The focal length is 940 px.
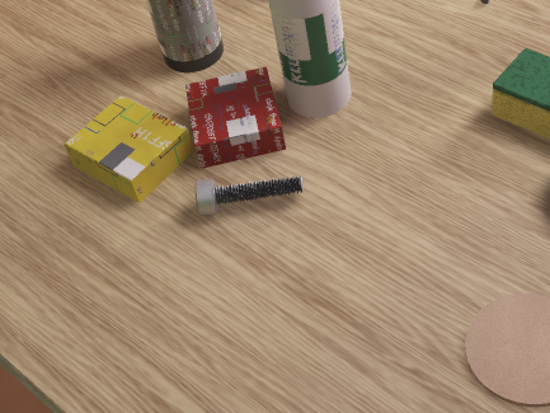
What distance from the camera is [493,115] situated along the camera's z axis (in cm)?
82.8

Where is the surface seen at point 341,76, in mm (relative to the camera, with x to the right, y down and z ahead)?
(59, -116, 841)

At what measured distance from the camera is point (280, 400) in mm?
681

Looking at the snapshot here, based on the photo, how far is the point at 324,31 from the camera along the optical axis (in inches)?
31.19

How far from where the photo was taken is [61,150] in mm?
887

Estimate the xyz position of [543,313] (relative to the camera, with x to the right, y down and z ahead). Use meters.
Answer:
(0.197, 0.078, 0.688)

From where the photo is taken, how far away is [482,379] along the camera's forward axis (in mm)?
662

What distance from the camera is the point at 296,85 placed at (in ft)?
2.758

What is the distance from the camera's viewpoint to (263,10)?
98.1 centimetres

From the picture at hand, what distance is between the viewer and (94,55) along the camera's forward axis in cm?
97.4

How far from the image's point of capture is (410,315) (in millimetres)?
710
